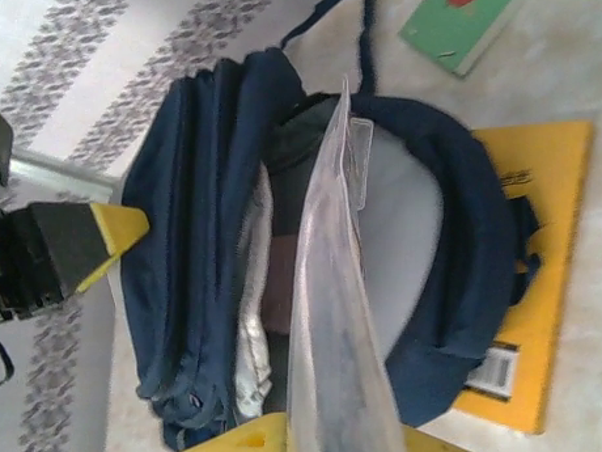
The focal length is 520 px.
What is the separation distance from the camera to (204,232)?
0.301 meters

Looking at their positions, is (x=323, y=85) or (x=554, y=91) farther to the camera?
(x=323, y=85)

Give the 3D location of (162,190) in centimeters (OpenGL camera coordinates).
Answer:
(-8.8, 2.2, -33.3)

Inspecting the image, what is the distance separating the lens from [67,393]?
83.8 centimetres

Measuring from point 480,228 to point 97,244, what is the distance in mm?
234

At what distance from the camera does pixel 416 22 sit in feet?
1.566

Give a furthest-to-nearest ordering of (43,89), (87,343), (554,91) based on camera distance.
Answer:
(87,343), (43,89), (554,91)

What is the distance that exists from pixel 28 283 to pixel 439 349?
0.249 m

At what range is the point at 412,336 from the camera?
0.307m

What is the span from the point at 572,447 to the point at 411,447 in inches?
11.56

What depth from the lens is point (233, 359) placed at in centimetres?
29.3

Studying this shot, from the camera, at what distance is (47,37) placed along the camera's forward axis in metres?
0.698

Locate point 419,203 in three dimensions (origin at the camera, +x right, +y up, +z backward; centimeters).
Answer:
(7.4, 1.4, -31.9)

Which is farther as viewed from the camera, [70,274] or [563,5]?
[563,5]

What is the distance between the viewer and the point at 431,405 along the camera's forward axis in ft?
1.099

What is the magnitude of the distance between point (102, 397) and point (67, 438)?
82mm

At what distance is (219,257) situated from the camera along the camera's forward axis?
288 millimetres

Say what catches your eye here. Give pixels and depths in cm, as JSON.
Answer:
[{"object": "orange-yellow paperback", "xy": [543, 253], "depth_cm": 33.5}]
